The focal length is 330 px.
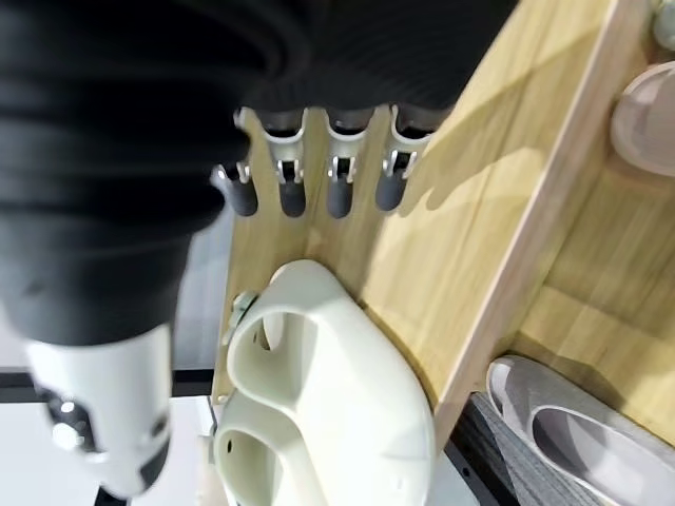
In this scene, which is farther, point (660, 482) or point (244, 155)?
point (660, 482)

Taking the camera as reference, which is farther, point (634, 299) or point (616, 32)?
point (634, 299)

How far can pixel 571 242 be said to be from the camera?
0.40 metres

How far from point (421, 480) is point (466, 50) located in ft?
0.48

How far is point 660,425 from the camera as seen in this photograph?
0.32m

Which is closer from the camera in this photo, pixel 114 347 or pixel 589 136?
pixel 114 347

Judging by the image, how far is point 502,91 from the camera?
11.7cm

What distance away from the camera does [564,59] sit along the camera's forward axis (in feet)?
0.32

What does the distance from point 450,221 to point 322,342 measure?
0.09m

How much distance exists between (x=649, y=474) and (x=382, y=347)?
0.36 meters

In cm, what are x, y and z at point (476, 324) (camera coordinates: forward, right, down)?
(12.6, 5.8, 2.1)

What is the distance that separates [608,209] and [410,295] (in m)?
0.35

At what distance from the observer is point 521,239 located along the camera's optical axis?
113mm

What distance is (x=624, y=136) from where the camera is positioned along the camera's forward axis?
0.34m

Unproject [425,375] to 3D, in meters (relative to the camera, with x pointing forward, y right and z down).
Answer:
(0.148, 0.046, 0.048)

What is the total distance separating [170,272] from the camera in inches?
2.44

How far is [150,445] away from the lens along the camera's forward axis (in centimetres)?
7.9

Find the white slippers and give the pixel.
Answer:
(326, 390)
